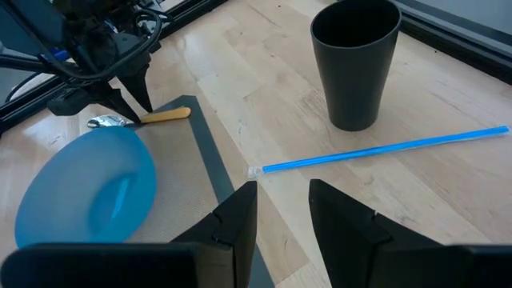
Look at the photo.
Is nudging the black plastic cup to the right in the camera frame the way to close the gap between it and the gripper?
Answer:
No
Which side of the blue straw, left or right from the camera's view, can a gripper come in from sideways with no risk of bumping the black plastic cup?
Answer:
Right
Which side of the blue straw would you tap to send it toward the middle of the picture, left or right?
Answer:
Right
